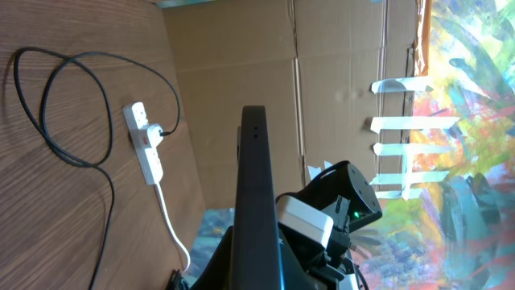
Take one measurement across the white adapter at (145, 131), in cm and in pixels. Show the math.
Real size ~ 20.6 cm
Edge pixels: (136, 102), (160, 178)
Size in the image = sqrt((160 - 136)**2 + (178 - 102)**2) = 80 px
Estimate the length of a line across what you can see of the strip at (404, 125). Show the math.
Real size ~ 31.9 cm
Edge pixels: (371, 125), (451, 125)
Size in the image = 451 - 371 = 80 px
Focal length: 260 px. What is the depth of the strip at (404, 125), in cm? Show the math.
Distance = focal length * real size / size in the image = 260 * 31.9 / 80 = 103.7 cm
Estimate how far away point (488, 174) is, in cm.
108.8
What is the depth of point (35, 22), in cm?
39.1
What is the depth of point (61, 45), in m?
0.44
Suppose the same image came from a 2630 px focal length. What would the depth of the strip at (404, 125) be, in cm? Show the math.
Distance = focal length * real size / size in the image = 2630 * 31.9 / 80 = 1048.7 cm
